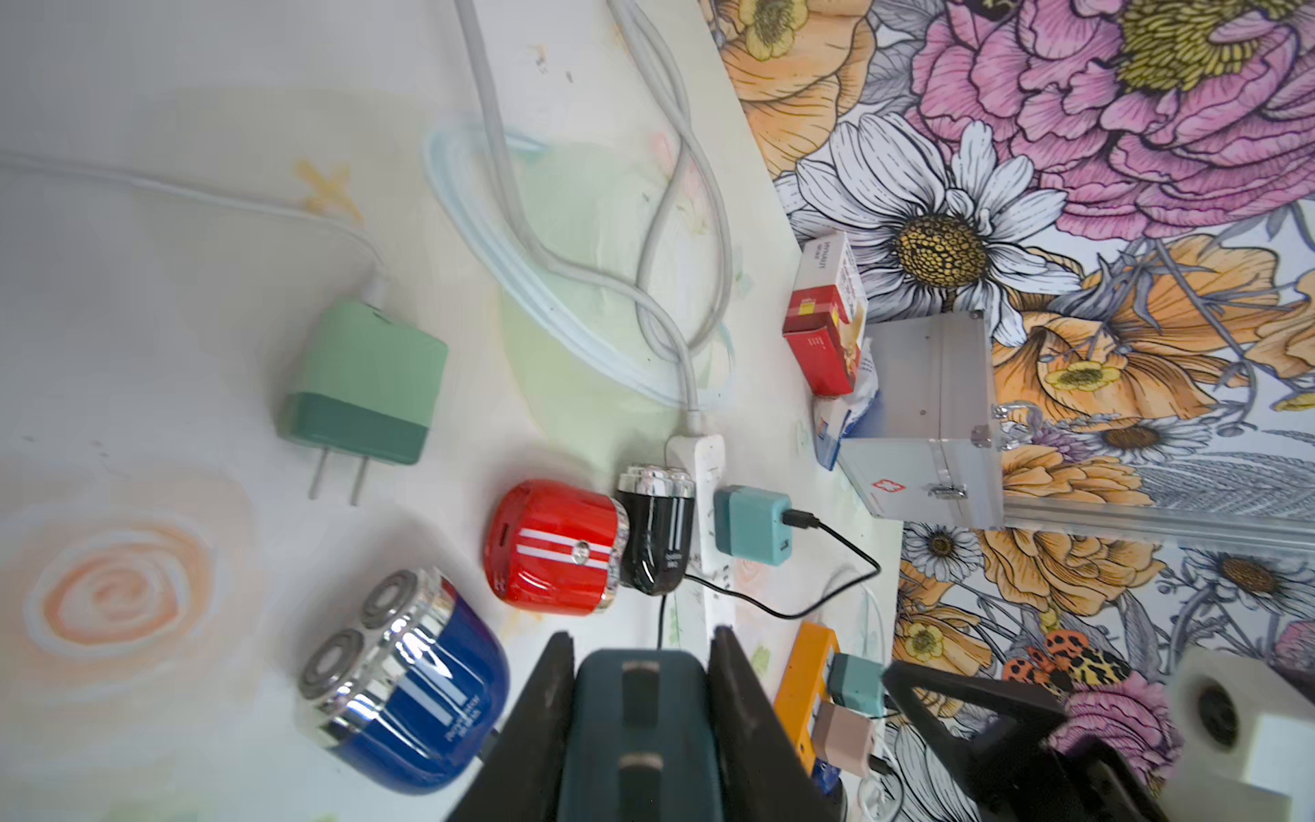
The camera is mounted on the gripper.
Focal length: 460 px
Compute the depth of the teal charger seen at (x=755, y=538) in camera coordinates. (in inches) It's 11.6in away.
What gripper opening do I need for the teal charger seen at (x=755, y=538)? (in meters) That'd be about 0.048m.
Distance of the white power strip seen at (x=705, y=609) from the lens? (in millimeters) About 309mm from the camera.
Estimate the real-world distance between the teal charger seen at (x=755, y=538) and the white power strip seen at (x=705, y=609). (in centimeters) It comes to 5.9cm.
